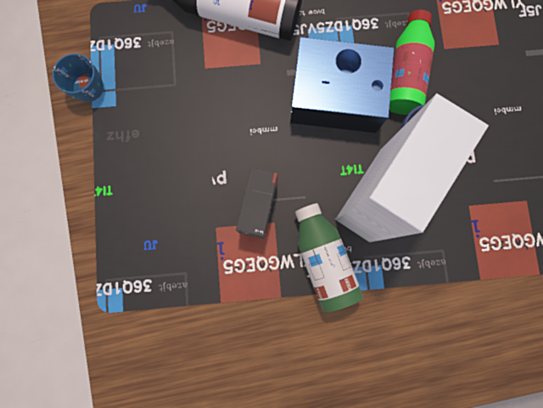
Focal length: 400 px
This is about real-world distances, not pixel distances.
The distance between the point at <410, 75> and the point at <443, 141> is 0.188 m.
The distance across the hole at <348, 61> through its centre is 0.032 m.
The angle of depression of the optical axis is 82 deg.
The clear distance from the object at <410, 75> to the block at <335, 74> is 0.005 m.
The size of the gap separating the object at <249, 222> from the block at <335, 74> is 0.083 m.
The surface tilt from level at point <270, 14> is 47 deg.
